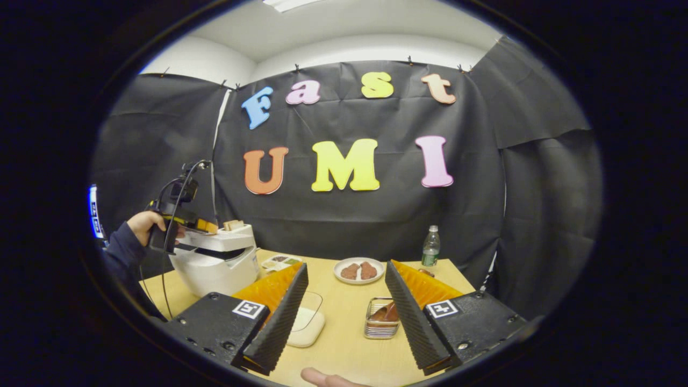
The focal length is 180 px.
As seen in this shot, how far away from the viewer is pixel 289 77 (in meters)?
0.887

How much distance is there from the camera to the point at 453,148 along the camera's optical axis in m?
0.756

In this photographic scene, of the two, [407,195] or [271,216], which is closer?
[407,195]

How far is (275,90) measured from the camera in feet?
2.959

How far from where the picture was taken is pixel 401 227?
82.9 centimetres

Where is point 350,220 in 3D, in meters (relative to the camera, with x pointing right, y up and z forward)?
(0.023, -0.135, 0.862)

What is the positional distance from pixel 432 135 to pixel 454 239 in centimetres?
64.2

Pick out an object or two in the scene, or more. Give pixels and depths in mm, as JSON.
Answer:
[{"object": "chopstick holder", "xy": [380, 319], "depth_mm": 258}, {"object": "white rice container", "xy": [307, 322], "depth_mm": 312}]

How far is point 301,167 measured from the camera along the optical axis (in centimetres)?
90.2

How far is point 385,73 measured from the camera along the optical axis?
0.802 meters

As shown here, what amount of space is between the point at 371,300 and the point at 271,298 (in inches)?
13.17

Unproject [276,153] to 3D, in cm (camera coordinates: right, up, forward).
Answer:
(-40.0, 28.3, 91.3)

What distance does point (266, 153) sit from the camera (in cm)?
91.9

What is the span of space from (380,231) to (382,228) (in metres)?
0.022

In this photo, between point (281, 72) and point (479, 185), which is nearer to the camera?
point (479, 185)

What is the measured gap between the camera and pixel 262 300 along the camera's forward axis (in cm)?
7.8

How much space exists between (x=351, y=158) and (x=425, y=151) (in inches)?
15.30

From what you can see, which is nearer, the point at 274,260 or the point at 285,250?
the point at 274,260
